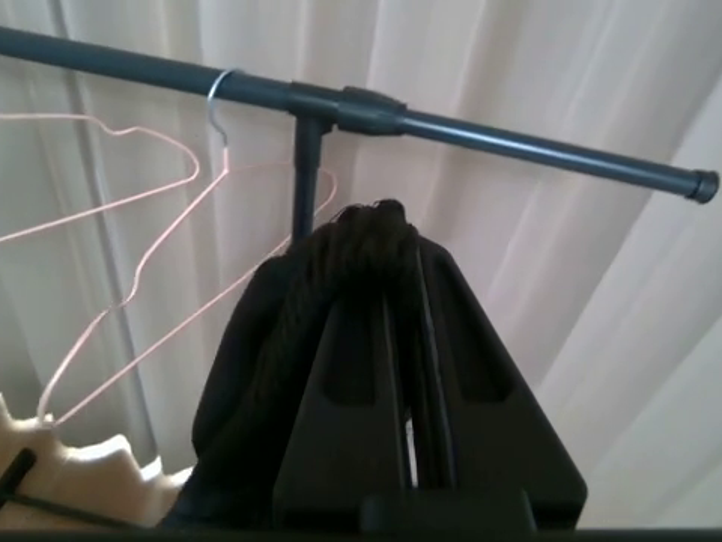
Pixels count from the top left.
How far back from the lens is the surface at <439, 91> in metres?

0.604

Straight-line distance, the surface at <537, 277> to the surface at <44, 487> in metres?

1.350

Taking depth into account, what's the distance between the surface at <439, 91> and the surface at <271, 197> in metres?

0.310

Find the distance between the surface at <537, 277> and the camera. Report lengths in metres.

0.754

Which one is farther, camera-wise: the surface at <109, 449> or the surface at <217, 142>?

surface at <109, 449>

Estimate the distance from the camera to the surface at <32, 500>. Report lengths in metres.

1.240

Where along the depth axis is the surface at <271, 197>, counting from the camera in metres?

0.770

